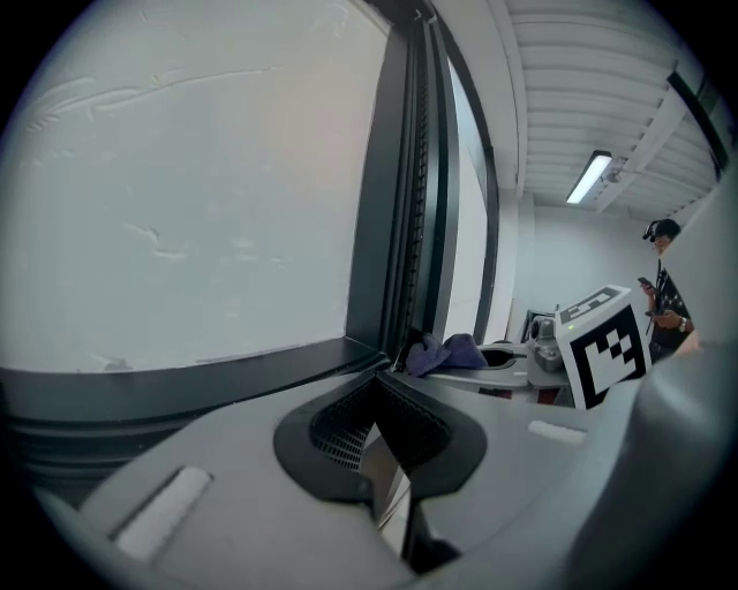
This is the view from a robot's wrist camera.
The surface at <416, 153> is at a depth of seventeen centimetres.
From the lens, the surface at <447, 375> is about thirteen centimetres away.
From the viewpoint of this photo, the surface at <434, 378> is fourteen centimetres away.
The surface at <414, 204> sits seventeen centimetres from the camera.
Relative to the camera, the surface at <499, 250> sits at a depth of two hundred one centimetres.
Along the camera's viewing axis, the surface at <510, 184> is one hundred eighty-four centimetres out.
